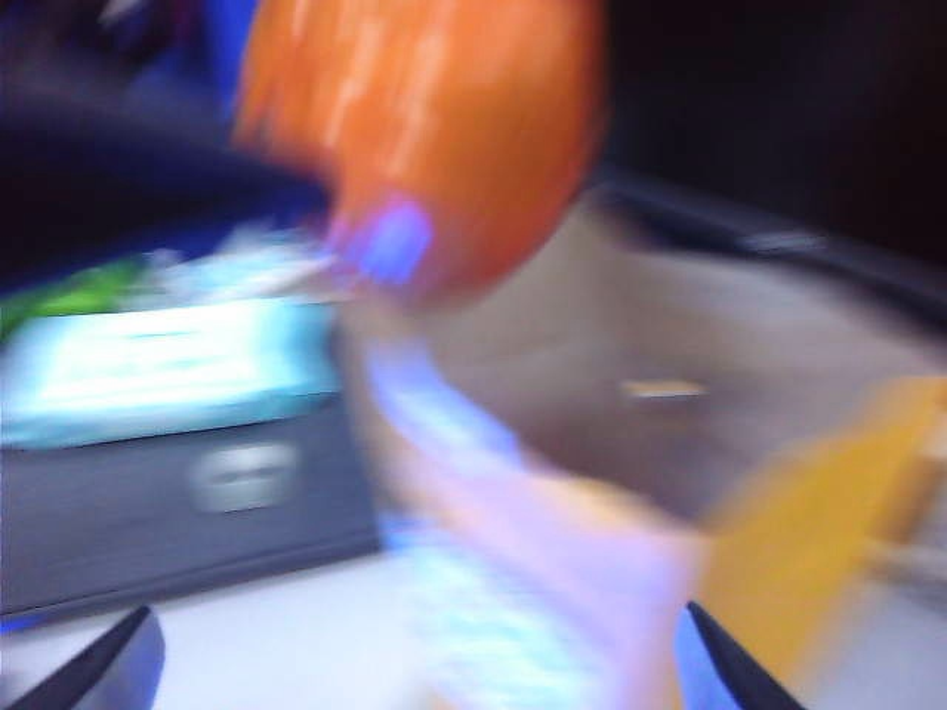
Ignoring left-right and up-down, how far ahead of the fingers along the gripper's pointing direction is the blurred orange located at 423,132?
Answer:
Projected onto the approach axis, the distance from the fingertips to the blurred orange located at 423,132 comes to 7.1 cm.
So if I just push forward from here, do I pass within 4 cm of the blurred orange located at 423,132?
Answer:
No
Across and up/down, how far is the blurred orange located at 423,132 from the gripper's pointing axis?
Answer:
The in-plane displacement from the gripper axis to the blurred orange located at 423,132 amounts to 0.4 cm left and 5.0 cm up.
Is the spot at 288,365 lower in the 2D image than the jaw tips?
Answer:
No.
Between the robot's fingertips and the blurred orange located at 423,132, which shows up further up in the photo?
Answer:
In the photo, the blurred orange located at 423,132 appears further up.
